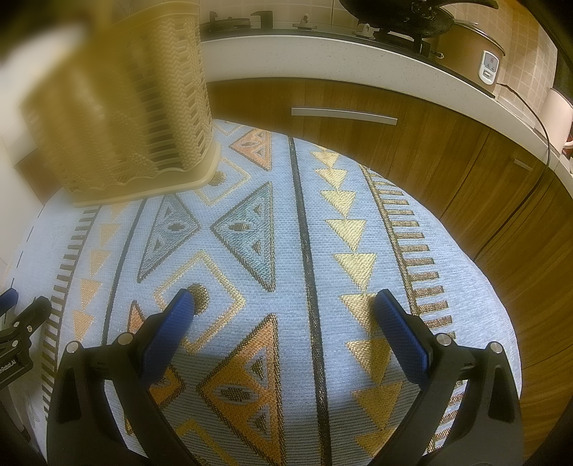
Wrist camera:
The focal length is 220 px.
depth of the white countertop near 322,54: 21 cm
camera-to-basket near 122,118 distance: 12 cm
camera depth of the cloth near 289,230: 18 cm
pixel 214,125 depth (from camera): 26 cm
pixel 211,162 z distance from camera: 21 cm
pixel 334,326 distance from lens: 13 cm
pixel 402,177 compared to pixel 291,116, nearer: pixel 291,116
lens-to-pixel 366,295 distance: 15 cm
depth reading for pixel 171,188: 19 cm
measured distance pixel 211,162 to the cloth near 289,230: 11 cm
